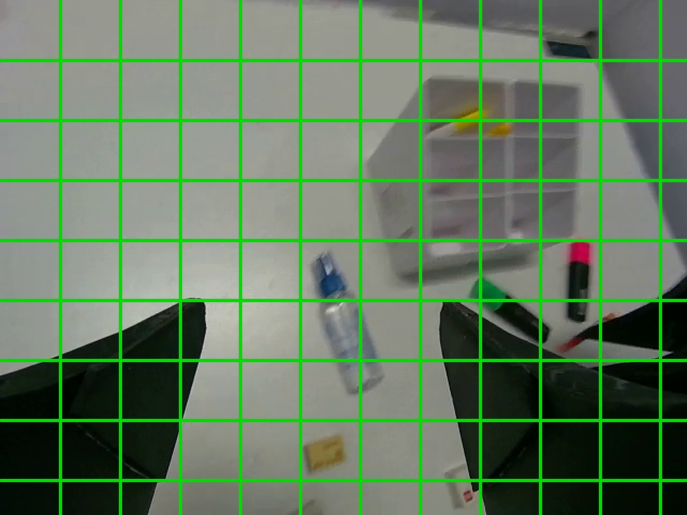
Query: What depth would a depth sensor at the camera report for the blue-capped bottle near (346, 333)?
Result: 39.2 cm
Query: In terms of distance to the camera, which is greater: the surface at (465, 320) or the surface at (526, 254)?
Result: the surface at (526, 254)
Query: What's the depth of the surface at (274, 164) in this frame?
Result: 44.4 cm
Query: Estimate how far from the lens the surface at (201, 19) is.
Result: 46.8 cm
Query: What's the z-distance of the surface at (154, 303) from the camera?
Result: 36.6 cm
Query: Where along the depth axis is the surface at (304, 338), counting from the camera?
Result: 40.0 cm
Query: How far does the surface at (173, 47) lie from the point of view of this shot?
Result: 44.6 cm
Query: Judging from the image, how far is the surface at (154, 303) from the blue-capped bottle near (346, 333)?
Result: 17.3 cm
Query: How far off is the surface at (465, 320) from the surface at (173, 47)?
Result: 45.9 cm
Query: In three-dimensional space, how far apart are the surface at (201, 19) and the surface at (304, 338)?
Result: 37.1 cm
